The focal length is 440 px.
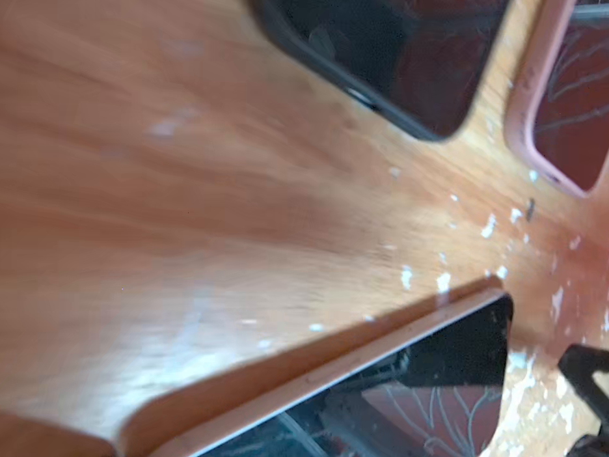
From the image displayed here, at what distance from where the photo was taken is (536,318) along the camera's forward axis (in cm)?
20.3

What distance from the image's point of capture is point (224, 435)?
4.14 inches

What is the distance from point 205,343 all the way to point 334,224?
0.142 ft

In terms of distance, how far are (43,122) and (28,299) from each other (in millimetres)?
30

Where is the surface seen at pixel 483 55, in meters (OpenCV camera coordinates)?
(0.052, -0.047, 0.123)

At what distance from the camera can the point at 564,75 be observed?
0.150 meters

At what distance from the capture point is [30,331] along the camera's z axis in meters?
0.085

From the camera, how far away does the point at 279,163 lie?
10.6cm

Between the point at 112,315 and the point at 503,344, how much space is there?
15.4 cm

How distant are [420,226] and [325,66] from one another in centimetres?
6.3

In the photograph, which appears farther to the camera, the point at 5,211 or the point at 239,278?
the point at 239,278

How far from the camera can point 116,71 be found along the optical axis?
0.083 m

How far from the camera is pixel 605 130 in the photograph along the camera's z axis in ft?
0.583

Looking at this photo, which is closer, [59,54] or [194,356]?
[59,54]

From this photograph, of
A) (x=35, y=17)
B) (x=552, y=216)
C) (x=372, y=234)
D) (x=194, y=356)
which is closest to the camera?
(x=35, y=17)

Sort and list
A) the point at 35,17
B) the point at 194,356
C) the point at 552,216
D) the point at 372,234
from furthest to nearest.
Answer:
the point at 552,216, the point at 372,234, the point at 194,356, the point at 35,17

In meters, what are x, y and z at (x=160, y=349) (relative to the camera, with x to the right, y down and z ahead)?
(-0.031, 0.025, 0.099)

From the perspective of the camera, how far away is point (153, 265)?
0.094 metres

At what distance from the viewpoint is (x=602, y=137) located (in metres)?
0.178

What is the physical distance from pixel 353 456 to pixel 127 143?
0.104 metres

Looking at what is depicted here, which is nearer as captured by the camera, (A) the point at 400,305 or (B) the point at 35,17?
(B) the point at 35,17

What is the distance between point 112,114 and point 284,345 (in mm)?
67

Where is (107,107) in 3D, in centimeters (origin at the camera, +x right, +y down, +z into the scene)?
(-3.6, -2.1, 8.3)
